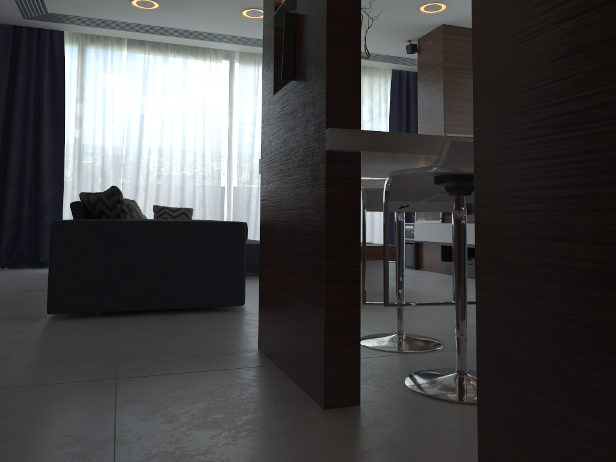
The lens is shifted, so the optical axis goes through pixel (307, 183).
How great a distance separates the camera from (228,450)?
45.8 inches

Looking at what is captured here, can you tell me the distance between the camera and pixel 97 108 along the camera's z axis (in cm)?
594

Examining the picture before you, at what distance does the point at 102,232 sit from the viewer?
276 cm

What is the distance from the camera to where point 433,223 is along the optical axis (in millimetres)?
5414

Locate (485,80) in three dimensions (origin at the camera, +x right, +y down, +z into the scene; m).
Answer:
(0.28, -0.16, 0.83)

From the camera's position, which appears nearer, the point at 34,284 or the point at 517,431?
the point at 517,431

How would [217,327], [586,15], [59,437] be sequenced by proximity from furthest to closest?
[217,327], [59,437], [586,15]

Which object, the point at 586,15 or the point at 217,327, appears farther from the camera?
the point at 217,327

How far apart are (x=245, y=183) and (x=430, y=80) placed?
2.45m

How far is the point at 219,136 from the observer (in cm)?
636

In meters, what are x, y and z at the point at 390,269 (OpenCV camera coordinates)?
(0.89, 0.93, 5.72)

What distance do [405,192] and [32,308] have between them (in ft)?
7.60

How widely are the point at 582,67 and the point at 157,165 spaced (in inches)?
229

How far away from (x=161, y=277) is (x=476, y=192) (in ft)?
7.57

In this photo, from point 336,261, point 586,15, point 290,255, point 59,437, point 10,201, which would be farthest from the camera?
point 10,201

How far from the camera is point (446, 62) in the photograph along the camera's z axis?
5.45 m

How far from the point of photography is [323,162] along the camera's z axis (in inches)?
58.6

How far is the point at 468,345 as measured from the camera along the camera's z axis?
219 cm

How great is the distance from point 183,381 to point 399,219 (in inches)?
42.5

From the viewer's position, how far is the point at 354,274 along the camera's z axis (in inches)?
58.2

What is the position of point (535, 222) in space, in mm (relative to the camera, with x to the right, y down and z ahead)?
(308, 52, 720)

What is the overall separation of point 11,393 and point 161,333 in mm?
866
